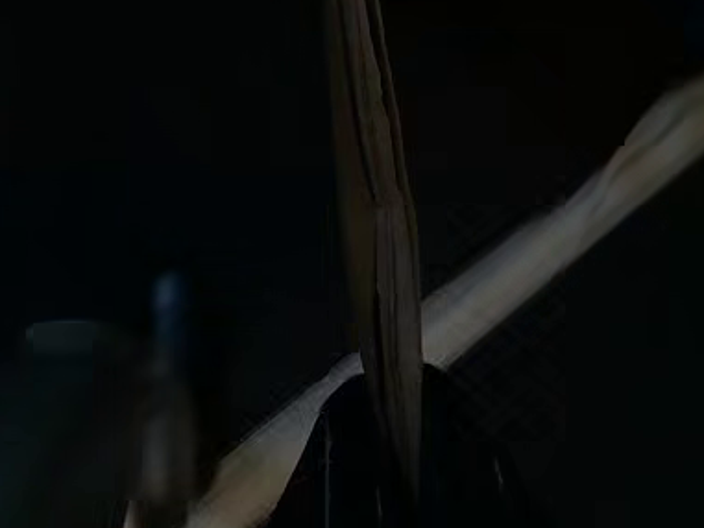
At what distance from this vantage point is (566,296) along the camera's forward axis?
2.062 ft

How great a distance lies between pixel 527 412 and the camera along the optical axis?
24.65 inches

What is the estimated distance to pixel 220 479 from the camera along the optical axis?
59.9 centimetres

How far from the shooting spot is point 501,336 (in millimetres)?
619

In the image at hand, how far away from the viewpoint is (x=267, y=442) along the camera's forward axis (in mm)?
602

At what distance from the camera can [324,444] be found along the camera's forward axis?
0.259 feet

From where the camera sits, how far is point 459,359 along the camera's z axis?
2.017 feet

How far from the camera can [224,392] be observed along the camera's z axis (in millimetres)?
599

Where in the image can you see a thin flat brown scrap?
[366,185]
